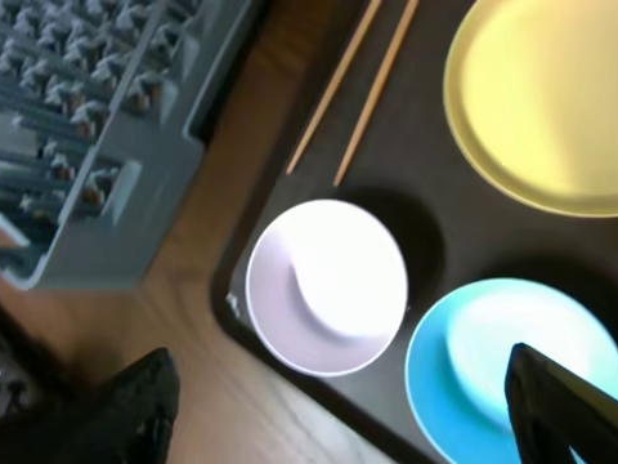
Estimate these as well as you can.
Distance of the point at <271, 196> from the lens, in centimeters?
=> 36.3 cm
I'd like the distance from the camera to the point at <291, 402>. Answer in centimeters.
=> 34.7 cm
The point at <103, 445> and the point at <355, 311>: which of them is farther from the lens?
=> the point at <355, 311>
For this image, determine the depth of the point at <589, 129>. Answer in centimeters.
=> 26.0 cm
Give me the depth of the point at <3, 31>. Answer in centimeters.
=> 51.1 cm
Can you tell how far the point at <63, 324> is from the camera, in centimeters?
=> 46.9 cm
